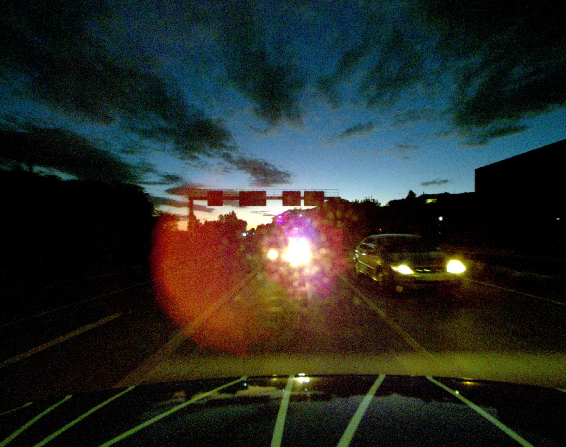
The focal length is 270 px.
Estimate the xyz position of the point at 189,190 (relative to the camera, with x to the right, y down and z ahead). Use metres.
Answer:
(-13.41, -4.61, 39.02)

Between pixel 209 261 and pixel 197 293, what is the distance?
1113cm

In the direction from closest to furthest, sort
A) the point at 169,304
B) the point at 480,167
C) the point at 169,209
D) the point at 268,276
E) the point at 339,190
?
the point at 169,304
the point at 268,276
the point at 169,209
the point at 339,190
the point at 480,167

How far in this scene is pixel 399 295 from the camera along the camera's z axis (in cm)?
670

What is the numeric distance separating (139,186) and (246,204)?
1442cm

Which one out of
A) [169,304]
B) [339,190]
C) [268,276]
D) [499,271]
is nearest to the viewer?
[169,304]

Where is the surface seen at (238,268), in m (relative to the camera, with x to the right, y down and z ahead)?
(-2.40, 2.39, 14.25)

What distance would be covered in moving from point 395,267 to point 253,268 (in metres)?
8.80

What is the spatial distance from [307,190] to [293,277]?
3023 cm

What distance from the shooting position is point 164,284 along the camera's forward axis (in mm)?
10025

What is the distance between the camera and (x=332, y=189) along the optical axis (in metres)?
39.1

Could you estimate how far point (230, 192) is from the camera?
3916 centimetres

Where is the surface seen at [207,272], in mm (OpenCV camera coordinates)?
(-3696, 2402, 12936)

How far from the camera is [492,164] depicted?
5547 cm

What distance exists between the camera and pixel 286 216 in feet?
80.2

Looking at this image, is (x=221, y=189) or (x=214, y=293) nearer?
(x=214, y=293)

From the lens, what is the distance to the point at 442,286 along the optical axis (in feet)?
18.7

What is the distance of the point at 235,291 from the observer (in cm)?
816

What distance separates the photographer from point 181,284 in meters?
9.79

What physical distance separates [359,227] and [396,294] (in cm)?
6175

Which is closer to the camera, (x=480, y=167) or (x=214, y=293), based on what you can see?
(x=214, y=293)

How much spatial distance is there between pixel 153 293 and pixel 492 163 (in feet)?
225
